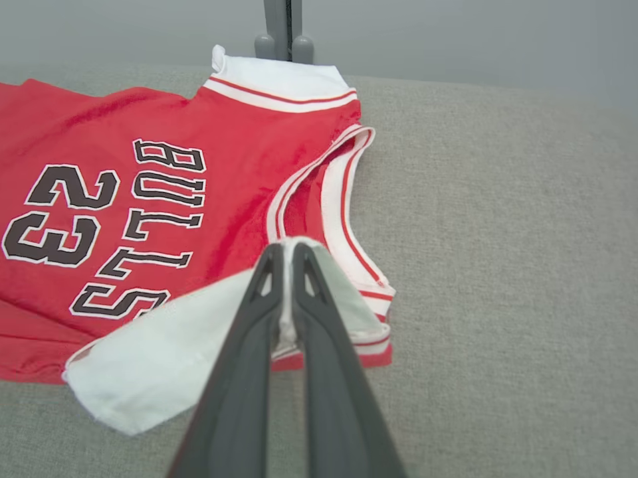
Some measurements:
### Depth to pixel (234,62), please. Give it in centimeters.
30.7cm

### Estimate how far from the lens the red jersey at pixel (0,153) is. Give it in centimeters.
26.0cm

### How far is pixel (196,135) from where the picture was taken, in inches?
10.8in

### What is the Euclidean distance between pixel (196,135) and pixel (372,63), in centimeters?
44.4cm

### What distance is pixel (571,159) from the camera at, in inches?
11.6in

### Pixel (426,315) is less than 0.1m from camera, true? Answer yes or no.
no

